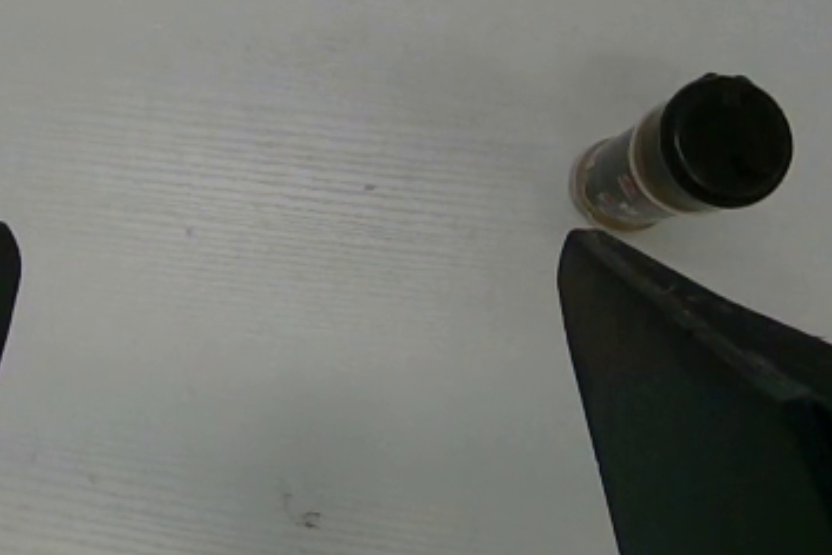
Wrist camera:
what's the side-to-side gap from the fingers to the black cap
(in cm) Count right as positive. 12.6
What's the forward offset of the black cap from the fingertips along the tool axis in cm? 9.4
